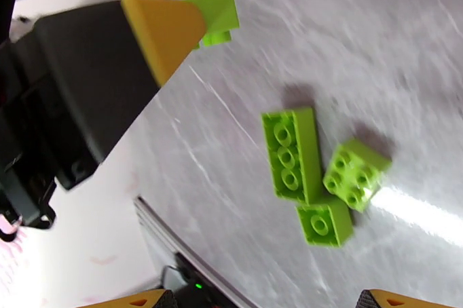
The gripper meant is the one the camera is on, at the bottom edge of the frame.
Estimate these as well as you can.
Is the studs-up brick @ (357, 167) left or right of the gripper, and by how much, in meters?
Right: 0.051m
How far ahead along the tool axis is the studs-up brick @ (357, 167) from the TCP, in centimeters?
Around 8.4cm
